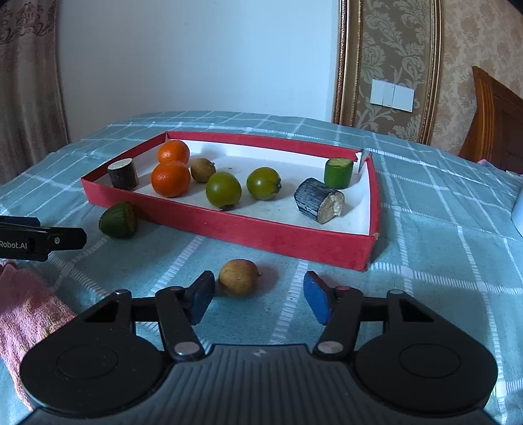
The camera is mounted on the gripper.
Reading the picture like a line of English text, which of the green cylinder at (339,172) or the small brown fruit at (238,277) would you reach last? the green cylinder
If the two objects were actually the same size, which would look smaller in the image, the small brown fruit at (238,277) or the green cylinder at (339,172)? the green cylinder
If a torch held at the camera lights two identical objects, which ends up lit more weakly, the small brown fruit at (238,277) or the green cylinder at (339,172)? the green cylinder
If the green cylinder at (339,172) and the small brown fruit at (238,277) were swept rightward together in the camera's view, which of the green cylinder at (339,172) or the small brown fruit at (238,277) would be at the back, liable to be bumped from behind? the small brown fruit
